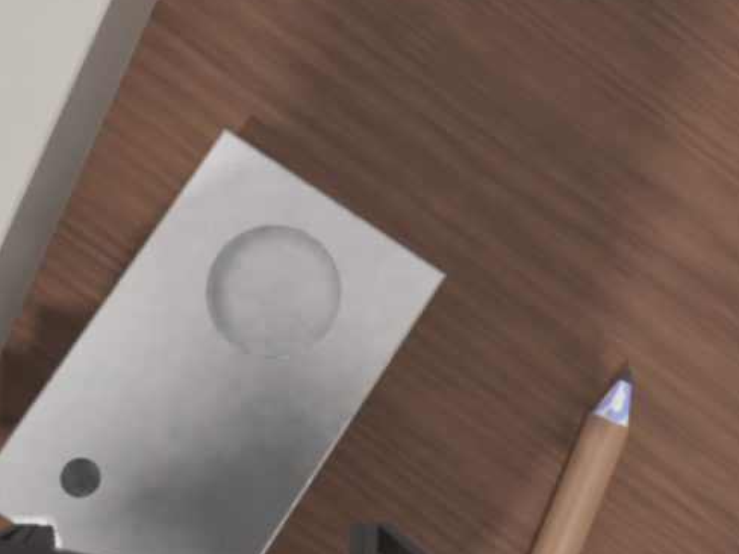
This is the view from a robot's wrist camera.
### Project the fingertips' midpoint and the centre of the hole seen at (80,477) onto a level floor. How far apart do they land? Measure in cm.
2.2cm

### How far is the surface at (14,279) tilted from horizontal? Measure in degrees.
90 degrees

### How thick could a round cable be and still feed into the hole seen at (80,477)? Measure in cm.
0.6cm

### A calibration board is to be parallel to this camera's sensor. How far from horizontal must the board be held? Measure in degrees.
4 degrees

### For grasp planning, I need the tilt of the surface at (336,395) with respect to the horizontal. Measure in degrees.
0 degrees

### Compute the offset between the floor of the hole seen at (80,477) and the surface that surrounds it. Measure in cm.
1.0cm

